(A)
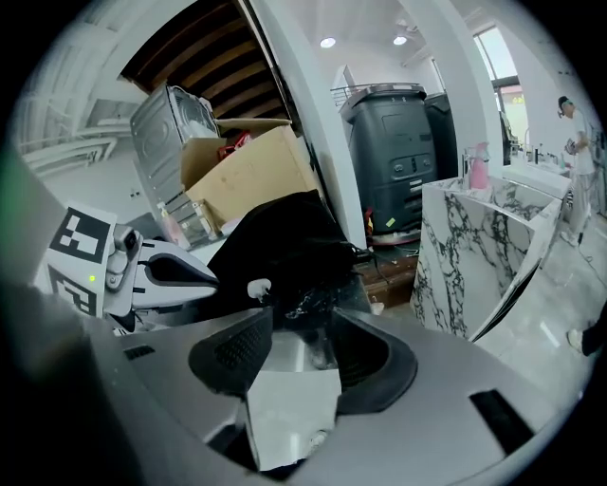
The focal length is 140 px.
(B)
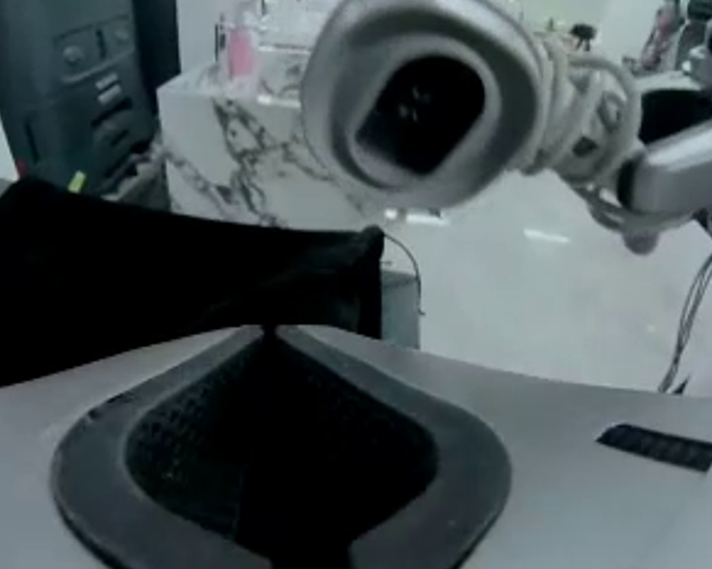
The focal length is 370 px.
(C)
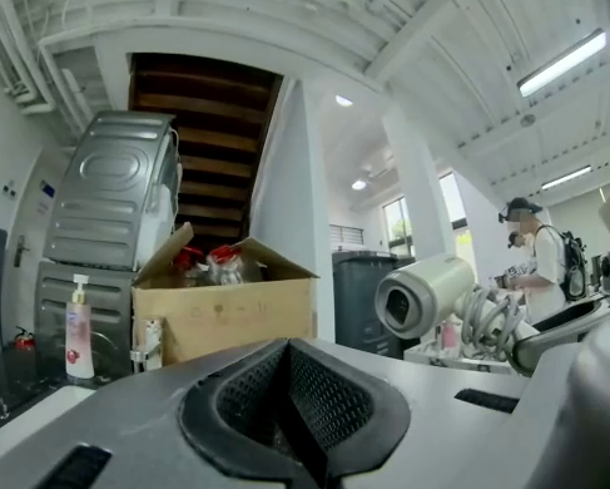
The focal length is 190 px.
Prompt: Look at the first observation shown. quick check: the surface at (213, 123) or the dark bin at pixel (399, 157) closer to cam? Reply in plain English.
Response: Of the two, the surface at (213, 123) and the dark bin at pixel (399, 157), the one nearest the camera is the dark bin at pixel (399, 157).

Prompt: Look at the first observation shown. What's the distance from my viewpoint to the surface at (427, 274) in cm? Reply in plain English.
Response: From where the picture was taken, the surface at (427, 274) is about 58.4 cm away.

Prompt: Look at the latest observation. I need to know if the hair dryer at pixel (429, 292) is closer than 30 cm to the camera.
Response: yep

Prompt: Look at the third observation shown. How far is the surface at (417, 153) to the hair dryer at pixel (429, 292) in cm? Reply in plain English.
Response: Measured in 3D, the distance from the surface at (417, 153) to the hair dryer at pixel (429, 292) is 157.8 cm.

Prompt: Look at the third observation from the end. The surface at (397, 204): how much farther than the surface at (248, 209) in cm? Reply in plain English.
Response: The additional distance from the camera to the surface at (397, 204), beyond the surface at (248, 209), is 23.6 cm.

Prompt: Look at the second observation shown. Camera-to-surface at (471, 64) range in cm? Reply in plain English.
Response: Judging by eye, the surface at (471, 64) is 7.9 cm from the camera.

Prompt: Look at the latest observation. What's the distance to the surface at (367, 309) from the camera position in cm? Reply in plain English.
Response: The surface at (367, 309) lies at roughly 110.0 cm from the camera.

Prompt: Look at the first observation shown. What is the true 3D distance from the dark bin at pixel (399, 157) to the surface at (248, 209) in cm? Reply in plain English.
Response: The distance separating the dark bin at pixel (399, 157) and the surface at (248, 209) is roughly 88.5 cm.

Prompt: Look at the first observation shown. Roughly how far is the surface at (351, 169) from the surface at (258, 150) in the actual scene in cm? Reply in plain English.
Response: Measured point to point, the surface at (351, 169) and the surface at (258, 150) are 46.6 cm apart.

